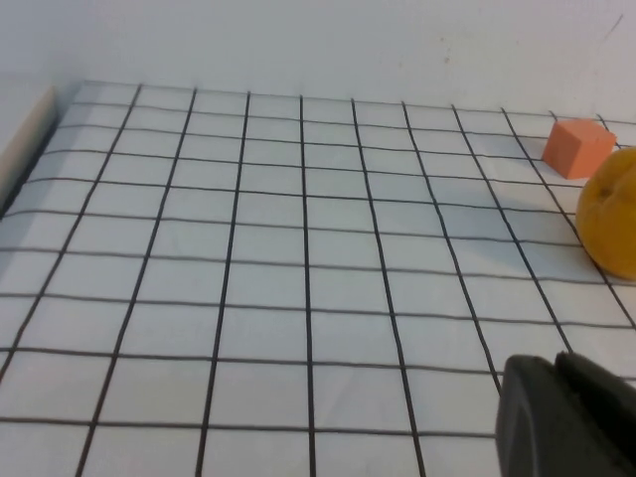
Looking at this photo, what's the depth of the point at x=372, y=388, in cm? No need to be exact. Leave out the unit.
31
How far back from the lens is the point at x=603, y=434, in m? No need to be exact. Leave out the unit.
0.09
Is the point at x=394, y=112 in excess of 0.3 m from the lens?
yes
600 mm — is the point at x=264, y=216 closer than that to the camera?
yes
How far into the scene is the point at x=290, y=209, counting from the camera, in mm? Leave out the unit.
437
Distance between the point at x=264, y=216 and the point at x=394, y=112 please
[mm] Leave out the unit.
217
